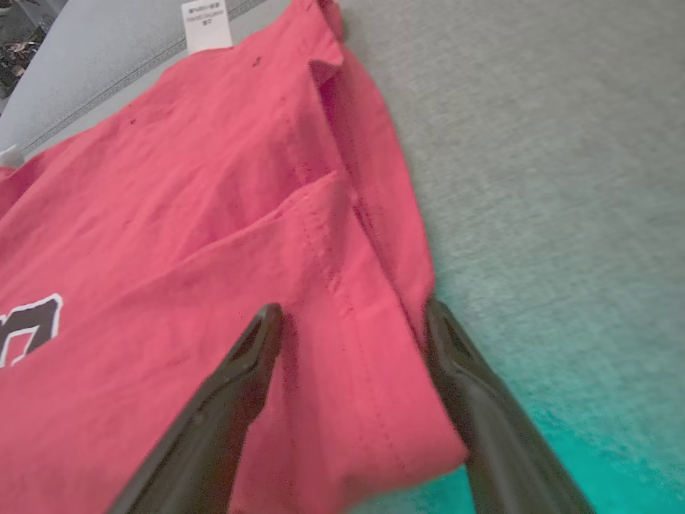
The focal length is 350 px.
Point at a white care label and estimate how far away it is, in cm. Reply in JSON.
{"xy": [205, 18], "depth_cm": 19.3}
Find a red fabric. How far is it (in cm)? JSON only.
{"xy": [224, 204], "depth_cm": 12.3}
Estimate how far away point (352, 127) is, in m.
0.13
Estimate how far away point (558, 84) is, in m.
0.12
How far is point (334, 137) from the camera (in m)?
0.13
